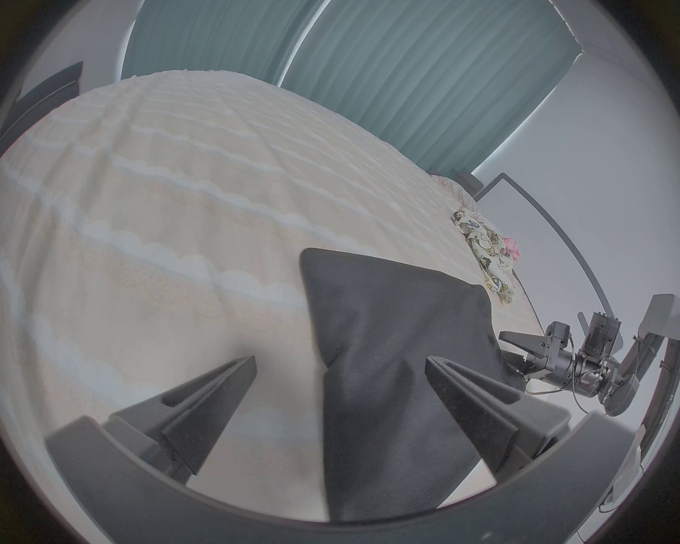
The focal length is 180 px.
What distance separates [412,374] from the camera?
10.5cm

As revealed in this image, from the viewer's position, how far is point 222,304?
93 mm

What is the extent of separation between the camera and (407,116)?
108.3 cm

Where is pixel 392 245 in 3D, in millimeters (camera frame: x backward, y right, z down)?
(-229, 68, -35)

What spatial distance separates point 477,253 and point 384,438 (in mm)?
588

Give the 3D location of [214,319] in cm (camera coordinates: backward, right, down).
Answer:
(-8.6, -6.7, 2.6)

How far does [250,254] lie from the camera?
119 millimetres

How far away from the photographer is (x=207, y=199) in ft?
0.400

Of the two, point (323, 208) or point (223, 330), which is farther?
point (323, 208)

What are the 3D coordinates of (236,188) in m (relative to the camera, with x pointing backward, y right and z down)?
(-0.144, -0.094, -0.076)

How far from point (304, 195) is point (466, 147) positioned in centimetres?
189.7

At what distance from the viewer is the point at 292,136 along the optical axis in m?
0.280

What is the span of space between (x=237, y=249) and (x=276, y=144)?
0.212 metres

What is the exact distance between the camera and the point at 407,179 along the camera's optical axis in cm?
55.7

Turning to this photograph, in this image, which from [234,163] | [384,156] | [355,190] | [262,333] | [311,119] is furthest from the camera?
[384,156]

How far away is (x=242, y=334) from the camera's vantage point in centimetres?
9.0

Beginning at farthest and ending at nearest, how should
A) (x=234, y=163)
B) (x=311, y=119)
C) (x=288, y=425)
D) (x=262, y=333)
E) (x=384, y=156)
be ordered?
1. (x=384, y=156)
2. (x=311, y=119)
3. (x=234, y=163)
4. (x=262, y=333)
5. (x=288, y=425)

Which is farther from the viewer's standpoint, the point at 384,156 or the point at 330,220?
the point at 384,156

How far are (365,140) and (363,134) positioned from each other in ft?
0.556

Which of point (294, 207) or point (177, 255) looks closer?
point (177, 255)

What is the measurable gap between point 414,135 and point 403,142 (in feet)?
0.363

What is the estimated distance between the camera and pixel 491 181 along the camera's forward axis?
119.3 centimetres

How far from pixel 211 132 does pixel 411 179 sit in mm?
619
